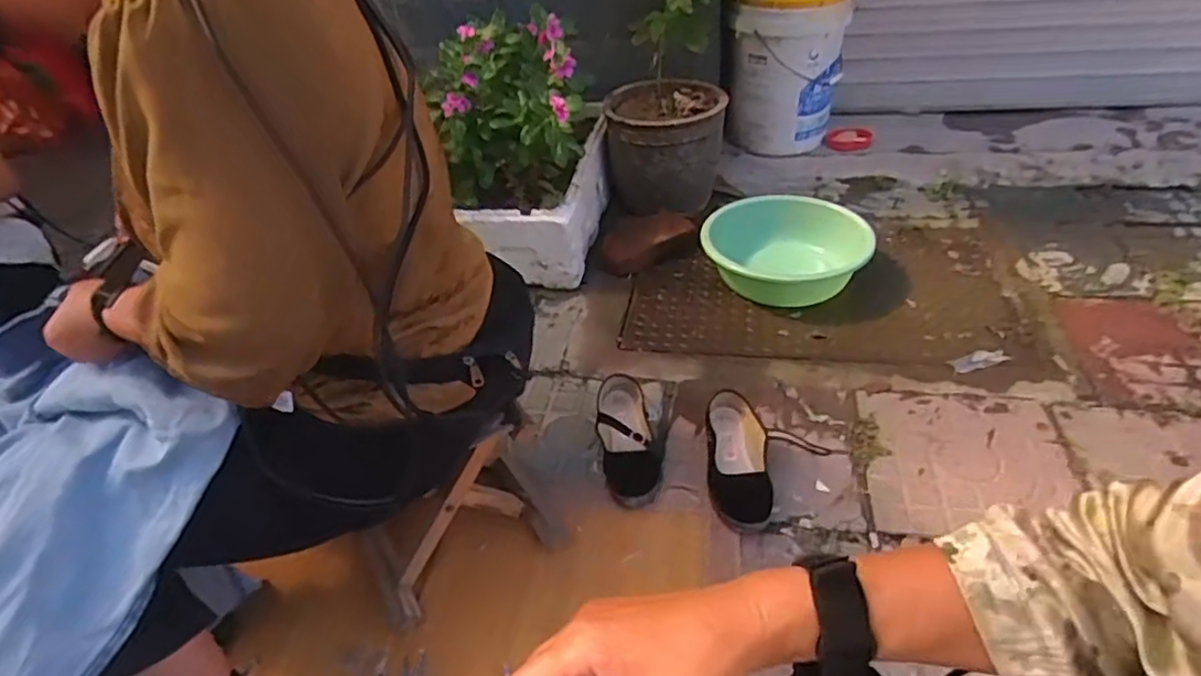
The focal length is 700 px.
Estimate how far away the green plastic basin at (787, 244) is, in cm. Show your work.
Edge pixels: (700, 244), (876, 244)
Physical size across the view ≈ 37.4 cm
Size in the image = 876 − 700 = 176 px
Depth = focal length × physical size / size in the image = 700 × 37.4 / 176 = 148.8 cm
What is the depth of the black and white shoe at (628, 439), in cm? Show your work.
Edge pixels: (615, 374), (641, 506)
Physical size across the view ≈ 21.0 cm
Size in the image = √((641 − 615)² + (506 − 374)²) = 135 px
Depth = focal length × physical size / size in the image = 700 × 21.0 / 135 = 108.9 cm
